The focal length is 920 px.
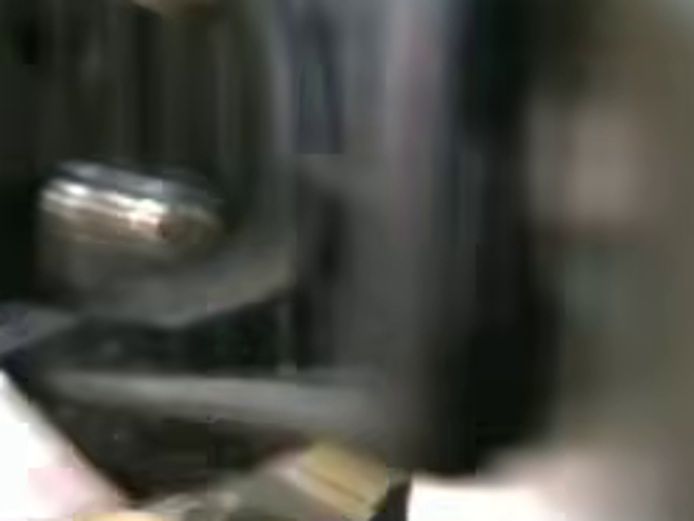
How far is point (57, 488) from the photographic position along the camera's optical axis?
245mm

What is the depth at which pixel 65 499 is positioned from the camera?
247mm

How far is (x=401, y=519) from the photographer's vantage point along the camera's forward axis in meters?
0.090

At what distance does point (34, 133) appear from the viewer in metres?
0.118

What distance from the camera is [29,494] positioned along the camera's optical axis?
0.248 meters

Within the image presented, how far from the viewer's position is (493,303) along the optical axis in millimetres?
56

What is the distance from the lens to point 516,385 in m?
0.057

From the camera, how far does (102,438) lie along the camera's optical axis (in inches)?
9.25

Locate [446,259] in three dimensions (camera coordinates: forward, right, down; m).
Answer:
(0.056, 0.006, 0.000)

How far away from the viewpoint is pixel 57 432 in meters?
0.238
